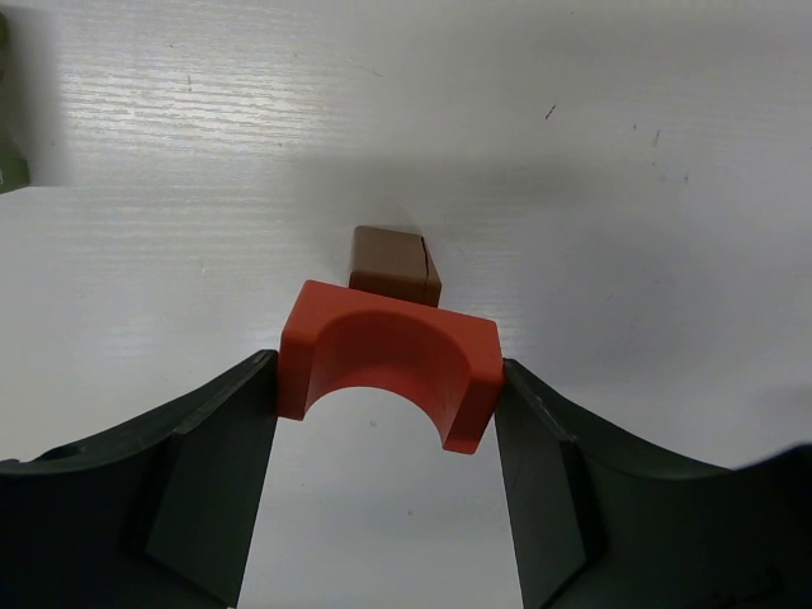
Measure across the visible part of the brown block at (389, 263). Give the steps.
True span ≈ 2.9 cm
Edges: (352, 257), (437, 272)
Span in pixels = √((437 - 352)² + (272 - 257)²) = 86 px
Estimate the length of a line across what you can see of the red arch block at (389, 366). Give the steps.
True span ≈ 5.8 cm
Edges: (281, 345), (500, 389)
Span in pixels = √((500 - 281)² + (389 - 345)²) = 223 px
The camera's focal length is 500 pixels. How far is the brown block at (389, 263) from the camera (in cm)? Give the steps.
Depth = focal length × true span / span in pixels = 500 × 2.9 / 86 = 16.9 cm
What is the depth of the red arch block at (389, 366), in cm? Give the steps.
Depth = focal length × true span / span in pixels = 500 × 5.8 / 223 = 13.0 cm
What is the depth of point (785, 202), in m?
0.216
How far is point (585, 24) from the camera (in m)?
0.184
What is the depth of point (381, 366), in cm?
15.6
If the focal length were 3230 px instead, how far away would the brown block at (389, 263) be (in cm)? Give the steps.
Depth = focal length × true span / span in pixels = 3230 × 2.9 / 86 = 108.9 cm
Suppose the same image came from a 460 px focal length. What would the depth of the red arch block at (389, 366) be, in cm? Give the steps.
Depth = focal length × true span / span in pixels = 460 × 5.8 / 223 = 12.0 cm
